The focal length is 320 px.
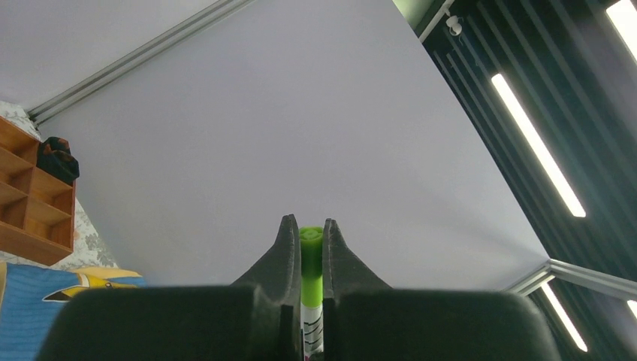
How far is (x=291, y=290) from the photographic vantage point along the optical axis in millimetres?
73

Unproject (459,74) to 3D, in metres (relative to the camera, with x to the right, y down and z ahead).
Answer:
(1.151, -0.907, 2.652)

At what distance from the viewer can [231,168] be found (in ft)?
2.765

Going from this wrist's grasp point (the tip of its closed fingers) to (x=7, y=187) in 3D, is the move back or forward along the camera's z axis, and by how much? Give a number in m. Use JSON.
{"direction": "forward", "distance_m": 0.391}

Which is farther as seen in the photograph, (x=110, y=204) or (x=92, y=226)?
(x=110, y=204)

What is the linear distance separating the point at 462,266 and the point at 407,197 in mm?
232

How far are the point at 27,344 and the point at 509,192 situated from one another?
1.015m

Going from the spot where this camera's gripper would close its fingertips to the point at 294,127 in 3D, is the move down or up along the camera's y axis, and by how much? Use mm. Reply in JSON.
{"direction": "up", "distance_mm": 167}

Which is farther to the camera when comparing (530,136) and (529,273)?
(530,136)

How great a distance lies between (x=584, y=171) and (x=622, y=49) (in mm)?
873

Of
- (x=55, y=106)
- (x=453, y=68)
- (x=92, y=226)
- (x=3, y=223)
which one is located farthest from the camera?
(x=453, y=68)

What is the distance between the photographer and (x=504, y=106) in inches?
94.56

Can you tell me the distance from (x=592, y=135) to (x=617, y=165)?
0.695ft

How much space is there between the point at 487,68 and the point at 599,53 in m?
0.763

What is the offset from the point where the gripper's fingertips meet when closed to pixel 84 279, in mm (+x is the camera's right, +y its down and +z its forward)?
(-442, 161, 452)

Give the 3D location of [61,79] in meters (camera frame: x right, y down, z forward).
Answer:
(-0.622, -0.251, 0.767)

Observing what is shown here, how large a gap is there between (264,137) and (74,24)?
0.455m

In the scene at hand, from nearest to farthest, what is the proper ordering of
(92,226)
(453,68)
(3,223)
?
(3,223) → (92,226) → (453,68)

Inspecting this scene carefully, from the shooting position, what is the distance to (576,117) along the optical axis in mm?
1920

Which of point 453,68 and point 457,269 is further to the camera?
point 453,68

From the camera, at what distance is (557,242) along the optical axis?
2.681m

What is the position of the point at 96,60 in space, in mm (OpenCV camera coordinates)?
(-542, -299, 774)

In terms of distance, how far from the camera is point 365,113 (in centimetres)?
84.6

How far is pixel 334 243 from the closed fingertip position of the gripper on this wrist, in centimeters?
4.1

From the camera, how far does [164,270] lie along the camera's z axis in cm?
82.7

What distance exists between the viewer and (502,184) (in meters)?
0.844

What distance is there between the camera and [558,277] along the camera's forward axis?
2.673 ft
